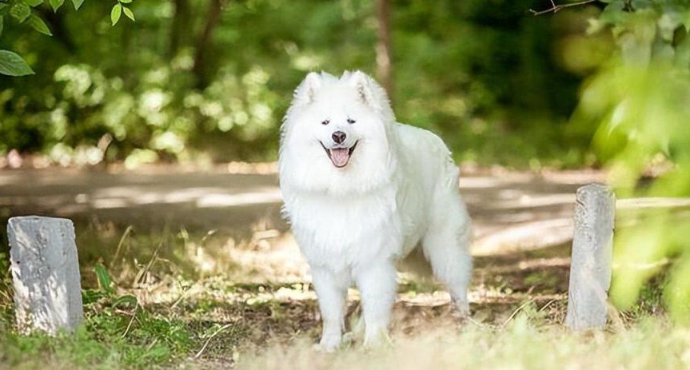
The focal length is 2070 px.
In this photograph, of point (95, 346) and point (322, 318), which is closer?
point (95, 346)

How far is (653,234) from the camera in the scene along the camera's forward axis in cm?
386

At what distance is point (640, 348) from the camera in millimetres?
7985

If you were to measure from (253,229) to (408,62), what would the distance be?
16.4 meters

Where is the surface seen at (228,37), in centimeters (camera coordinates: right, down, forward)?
(-182, -230, 3237)

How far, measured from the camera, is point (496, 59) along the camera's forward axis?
3287 cm

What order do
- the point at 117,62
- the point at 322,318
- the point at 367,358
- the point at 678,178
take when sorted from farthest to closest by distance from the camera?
1. the point at 117,62
2. the point at 322,318
3. the point at 367,358
4. the point at 678,178

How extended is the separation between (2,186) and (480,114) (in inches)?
493

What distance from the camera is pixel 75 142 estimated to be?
27.4 meters

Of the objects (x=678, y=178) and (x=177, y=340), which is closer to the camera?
(x=678, y=178)

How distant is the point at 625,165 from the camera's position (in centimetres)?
398

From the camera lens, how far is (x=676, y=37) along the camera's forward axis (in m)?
6.85

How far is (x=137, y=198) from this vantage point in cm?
2108

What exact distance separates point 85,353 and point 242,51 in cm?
2385

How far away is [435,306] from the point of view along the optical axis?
1282cm

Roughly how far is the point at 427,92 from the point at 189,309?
21.3m

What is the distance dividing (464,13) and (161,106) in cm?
689

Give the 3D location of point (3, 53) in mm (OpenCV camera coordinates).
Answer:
(-1514, -582, 9188)

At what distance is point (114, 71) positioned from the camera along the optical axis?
28.4 metres

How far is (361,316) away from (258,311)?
161 cm

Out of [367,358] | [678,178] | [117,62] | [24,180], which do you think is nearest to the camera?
[678,178]

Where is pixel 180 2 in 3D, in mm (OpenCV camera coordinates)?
(-2458, -2721, 30941)

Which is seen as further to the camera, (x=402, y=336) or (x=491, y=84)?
(x=491, y=84)
